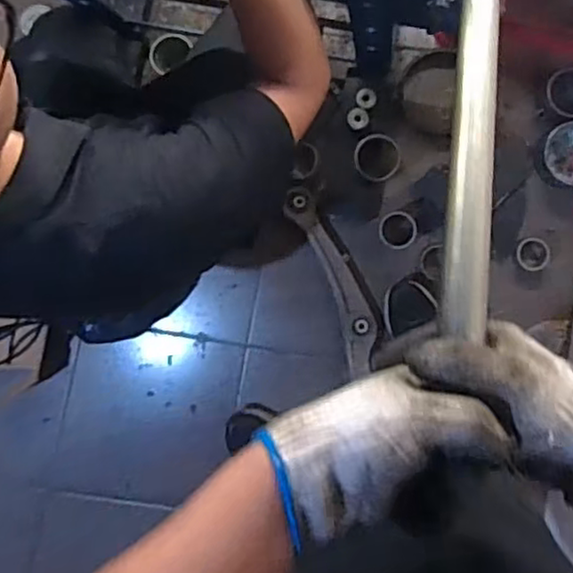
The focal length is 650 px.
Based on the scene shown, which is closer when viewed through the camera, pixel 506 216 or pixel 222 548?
pixel 222 548

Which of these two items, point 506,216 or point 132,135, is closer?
point 132,135

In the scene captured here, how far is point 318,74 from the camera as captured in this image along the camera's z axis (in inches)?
27.12

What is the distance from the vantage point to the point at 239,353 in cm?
132.5

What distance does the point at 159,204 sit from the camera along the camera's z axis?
0.611m

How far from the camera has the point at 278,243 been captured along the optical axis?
1268mm

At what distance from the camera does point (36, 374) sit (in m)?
1.331

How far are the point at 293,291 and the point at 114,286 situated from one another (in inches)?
16.53

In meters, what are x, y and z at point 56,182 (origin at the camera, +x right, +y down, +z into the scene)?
(-0.198, -0.096, 0.615)

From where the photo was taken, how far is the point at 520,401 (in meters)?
0.375

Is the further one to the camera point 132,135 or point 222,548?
point 132,135

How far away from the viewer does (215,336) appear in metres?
1.333

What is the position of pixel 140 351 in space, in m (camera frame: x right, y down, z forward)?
(-0.264, 0.109, 1.351)

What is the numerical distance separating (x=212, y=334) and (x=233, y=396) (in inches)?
4.78

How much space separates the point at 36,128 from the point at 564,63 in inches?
36.64

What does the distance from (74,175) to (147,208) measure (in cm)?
7.3

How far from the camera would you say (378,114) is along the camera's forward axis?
121.9 cm

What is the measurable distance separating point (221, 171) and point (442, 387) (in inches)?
13.19

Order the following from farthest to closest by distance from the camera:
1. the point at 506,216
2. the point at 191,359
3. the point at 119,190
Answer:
the point at 191,359 > the point at 506,216 > the point at 119,190

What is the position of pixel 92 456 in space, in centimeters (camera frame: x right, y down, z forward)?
(-34.5, 30.1, 139.1)

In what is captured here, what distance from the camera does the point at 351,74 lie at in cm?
118.8

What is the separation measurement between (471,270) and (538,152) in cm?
85.0

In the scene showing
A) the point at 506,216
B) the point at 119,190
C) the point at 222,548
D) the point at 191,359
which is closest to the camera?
the point at 222,548
